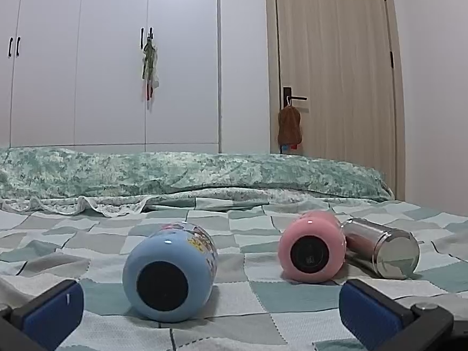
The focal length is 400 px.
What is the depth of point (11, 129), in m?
2.280
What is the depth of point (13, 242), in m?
0.668
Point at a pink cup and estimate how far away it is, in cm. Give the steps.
Pixel: (311, 251)
Opposite edges: (278, 246), (345, 246)
Size in pixels = 345 - 278 = 67 px
Physical size: about 8.1 cm
Distance = focal length * physical size / size in pixels = 400 * 8.1 / 67 = 48.4 cm
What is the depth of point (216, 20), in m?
2.345
